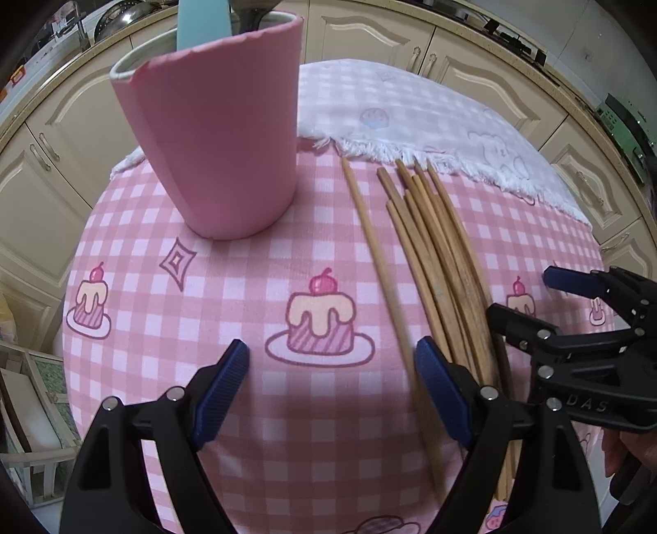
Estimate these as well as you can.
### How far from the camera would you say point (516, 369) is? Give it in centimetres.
The camera is 12.9 centimeters from point (516, 369).

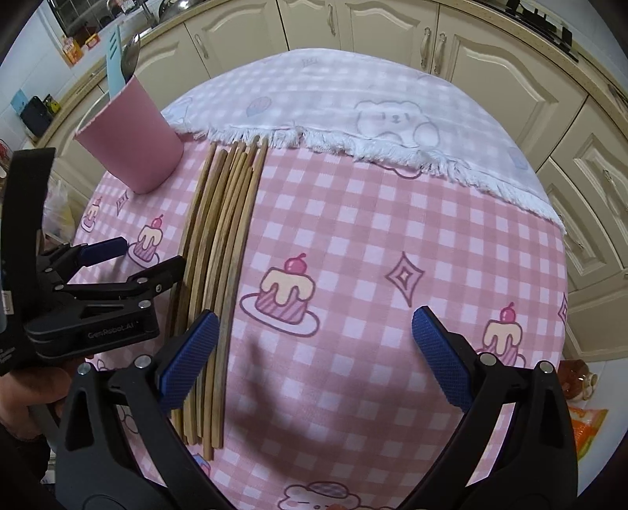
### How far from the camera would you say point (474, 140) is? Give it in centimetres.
The camera is 17.6 centimeters from point (474, 140).

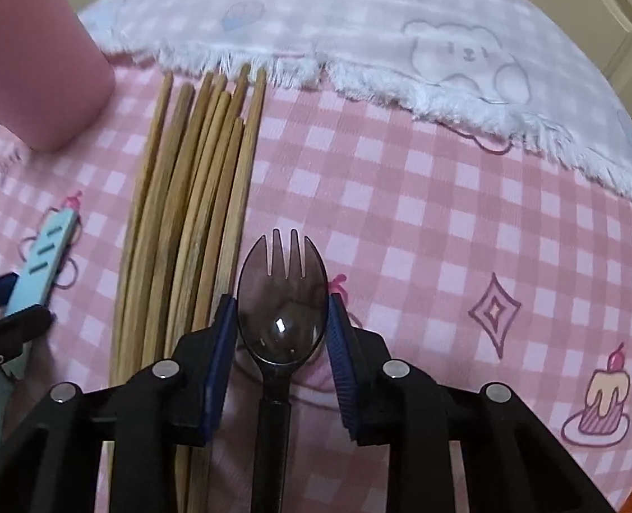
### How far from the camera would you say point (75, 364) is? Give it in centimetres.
The camera is 13.1 centimeters from point (75, 364).

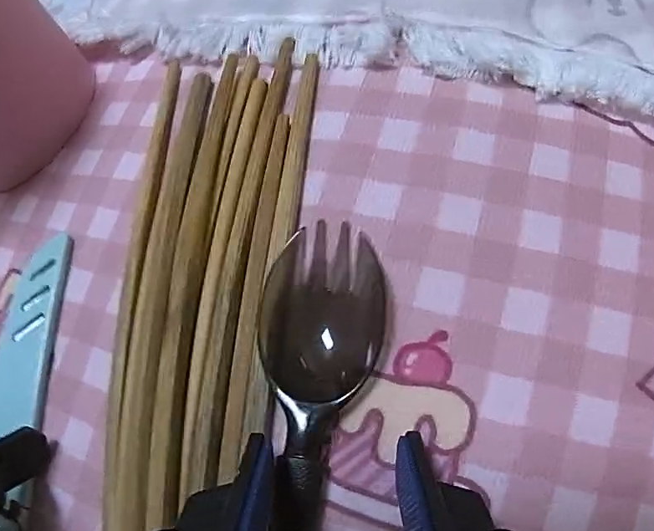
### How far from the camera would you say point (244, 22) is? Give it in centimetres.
The camera is 19.5 centimeters from point (244, 22).

